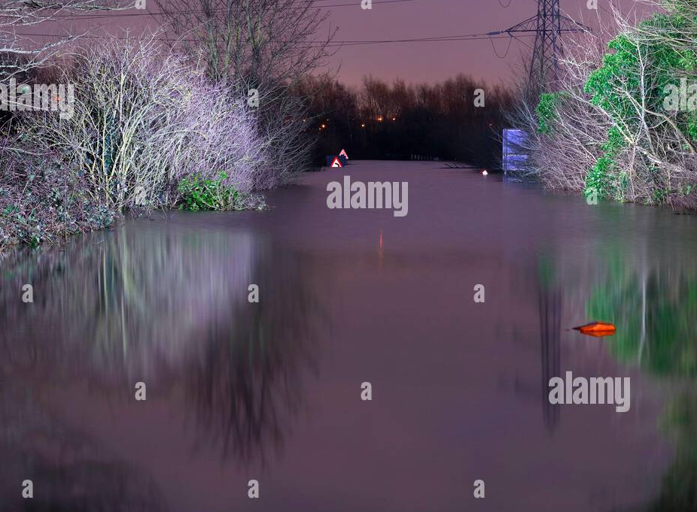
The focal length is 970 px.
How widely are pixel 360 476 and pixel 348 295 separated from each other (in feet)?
20.2

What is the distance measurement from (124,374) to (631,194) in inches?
906

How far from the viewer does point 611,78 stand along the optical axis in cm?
2613

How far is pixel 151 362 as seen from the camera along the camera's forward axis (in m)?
7.79

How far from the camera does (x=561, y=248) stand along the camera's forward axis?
16.2 meters

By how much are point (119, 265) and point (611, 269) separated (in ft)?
23.1

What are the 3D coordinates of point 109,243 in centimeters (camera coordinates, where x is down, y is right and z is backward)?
(-23, -422, -1715)

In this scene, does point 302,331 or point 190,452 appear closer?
point 190,452

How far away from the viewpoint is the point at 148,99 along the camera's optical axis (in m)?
22.7

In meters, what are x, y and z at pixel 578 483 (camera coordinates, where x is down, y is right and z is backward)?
(1.14, 1.15, -4.85)

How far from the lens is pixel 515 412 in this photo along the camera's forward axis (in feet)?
20.3

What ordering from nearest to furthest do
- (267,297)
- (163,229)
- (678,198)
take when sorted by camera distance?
(267,297) < (163,229) < (678,198)

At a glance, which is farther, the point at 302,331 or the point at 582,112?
the point at 582,112

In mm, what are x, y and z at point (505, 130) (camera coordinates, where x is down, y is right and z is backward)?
(-6672, 8330, -51007)

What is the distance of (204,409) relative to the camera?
6.34m

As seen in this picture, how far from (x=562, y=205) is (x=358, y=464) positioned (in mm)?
22995

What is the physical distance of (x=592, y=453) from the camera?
5356 mm

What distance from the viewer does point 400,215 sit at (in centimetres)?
2360

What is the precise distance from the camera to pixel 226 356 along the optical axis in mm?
7951

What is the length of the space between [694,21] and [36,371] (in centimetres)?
1678

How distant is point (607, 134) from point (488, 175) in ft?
83.7

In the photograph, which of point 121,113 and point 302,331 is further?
point 121,113

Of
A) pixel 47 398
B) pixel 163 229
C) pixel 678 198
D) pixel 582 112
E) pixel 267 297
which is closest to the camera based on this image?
pixel 47 398
